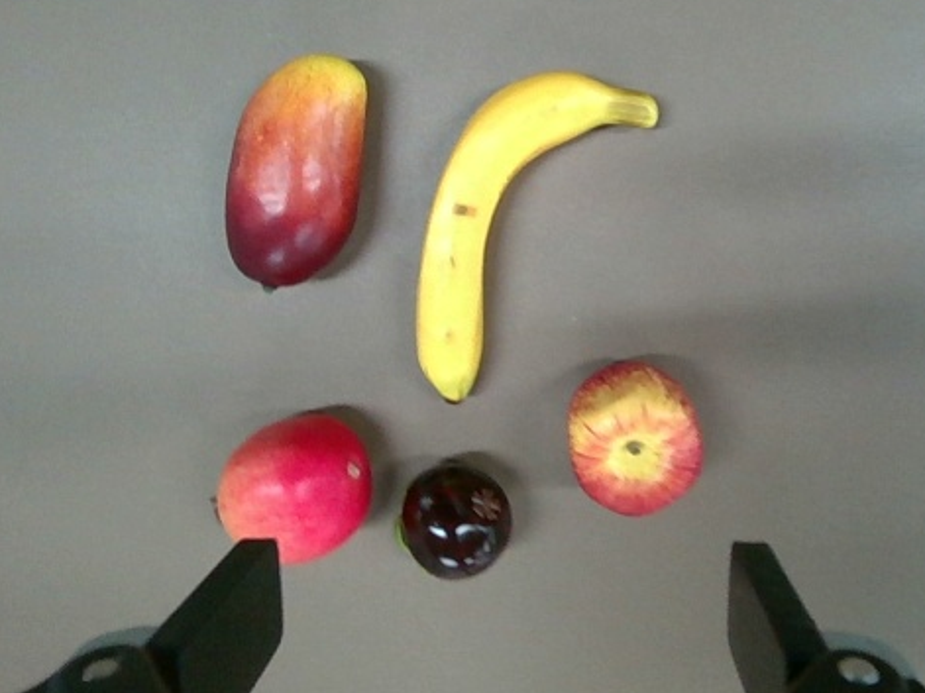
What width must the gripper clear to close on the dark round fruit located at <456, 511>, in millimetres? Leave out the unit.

58

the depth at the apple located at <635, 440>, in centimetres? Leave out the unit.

36.4

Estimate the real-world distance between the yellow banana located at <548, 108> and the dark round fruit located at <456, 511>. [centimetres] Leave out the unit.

20.8

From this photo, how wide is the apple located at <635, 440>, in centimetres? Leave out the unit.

6.3

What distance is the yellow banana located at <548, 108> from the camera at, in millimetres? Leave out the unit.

373

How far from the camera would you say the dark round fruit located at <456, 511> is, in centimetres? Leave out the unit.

39.0

